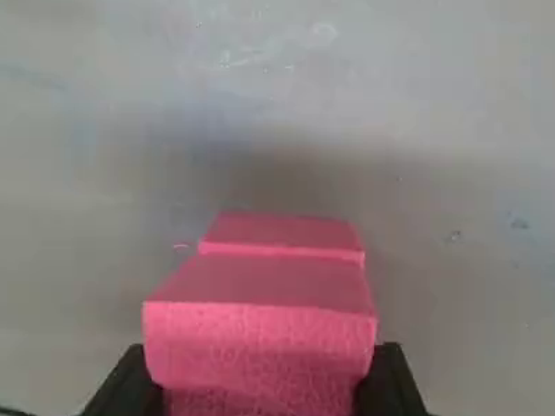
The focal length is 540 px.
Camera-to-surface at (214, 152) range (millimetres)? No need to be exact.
247
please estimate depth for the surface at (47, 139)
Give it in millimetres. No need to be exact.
248
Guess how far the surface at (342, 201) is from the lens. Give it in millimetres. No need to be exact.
249
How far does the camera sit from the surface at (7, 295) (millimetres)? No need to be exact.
263
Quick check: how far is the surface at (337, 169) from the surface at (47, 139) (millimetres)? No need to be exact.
133
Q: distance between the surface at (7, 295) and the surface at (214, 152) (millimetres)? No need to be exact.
122
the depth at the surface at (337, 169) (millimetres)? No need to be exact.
246
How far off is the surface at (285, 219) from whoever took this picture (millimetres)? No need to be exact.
243
